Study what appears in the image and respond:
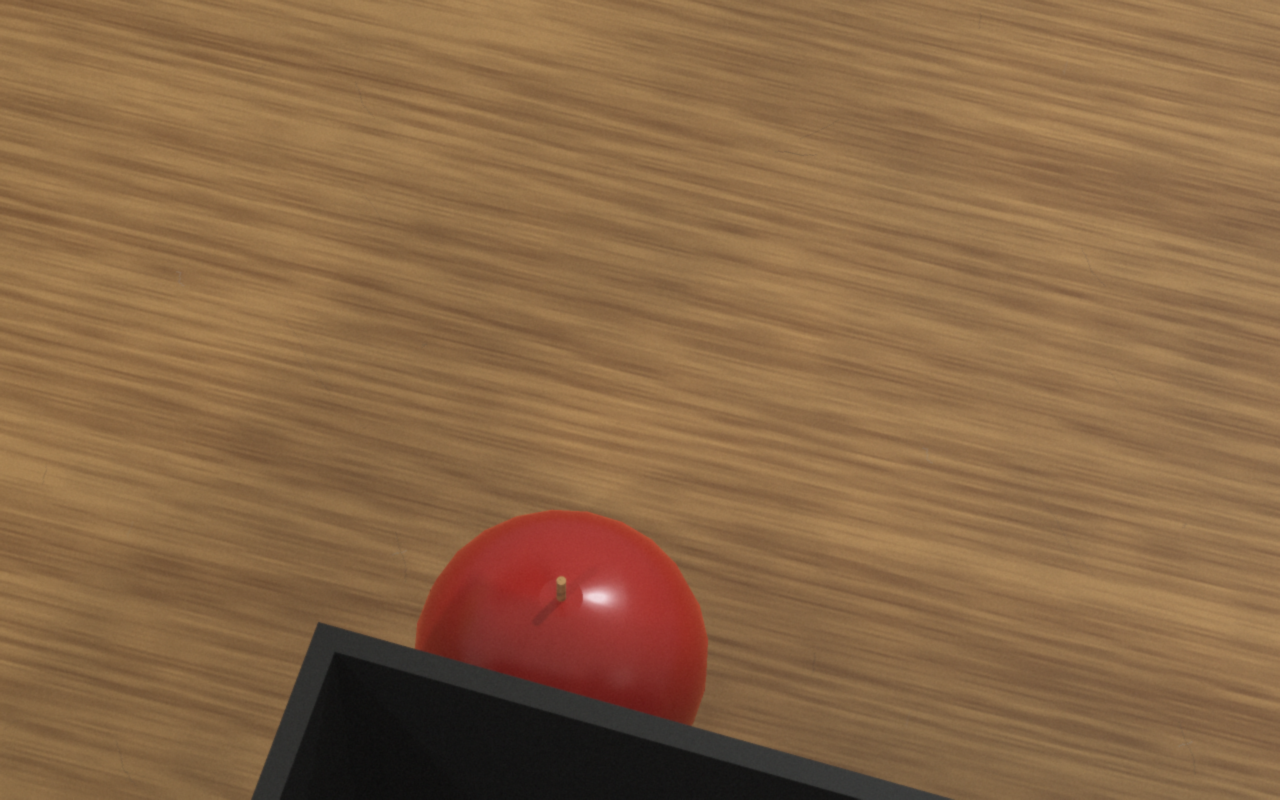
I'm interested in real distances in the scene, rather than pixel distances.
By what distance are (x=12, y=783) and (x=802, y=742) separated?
22.3cm

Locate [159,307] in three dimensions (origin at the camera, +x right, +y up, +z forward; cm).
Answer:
(-14.5, 2.8, 104.8)

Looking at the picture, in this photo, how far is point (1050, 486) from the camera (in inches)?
40.33

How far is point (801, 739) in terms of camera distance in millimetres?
983

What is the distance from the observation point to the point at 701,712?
0.99m

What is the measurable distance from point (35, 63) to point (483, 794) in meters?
0.31

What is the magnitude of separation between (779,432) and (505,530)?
121 millimetres

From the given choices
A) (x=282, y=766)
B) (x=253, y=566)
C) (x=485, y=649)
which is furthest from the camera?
(x=253, y=566)

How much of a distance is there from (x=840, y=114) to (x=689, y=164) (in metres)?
0.05

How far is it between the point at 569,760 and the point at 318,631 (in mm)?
72

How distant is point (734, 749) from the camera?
851 mm

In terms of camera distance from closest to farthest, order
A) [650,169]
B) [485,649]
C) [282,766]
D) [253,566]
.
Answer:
[282,766] → [485,649] → [253,566] → [650,169]

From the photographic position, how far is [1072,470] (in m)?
1.03

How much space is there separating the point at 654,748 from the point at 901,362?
0.23 metres

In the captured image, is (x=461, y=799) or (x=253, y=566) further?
(x=253, y=566)

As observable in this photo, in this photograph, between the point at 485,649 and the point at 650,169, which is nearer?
the point at 485,649

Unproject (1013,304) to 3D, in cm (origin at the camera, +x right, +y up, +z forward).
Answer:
(11.4, 2.9, 105.4)

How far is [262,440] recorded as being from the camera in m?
1.03

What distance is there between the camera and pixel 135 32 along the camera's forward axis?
109.7 centimetres

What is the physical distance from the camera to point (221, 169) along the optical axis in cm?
107.2

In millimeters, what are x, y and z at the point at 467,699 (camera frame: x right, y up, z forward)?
(-43, -75, 864)

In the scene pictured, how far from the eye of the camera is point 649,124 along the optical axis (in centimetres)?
108.4

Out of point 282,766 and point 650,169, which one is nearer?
point 282,766
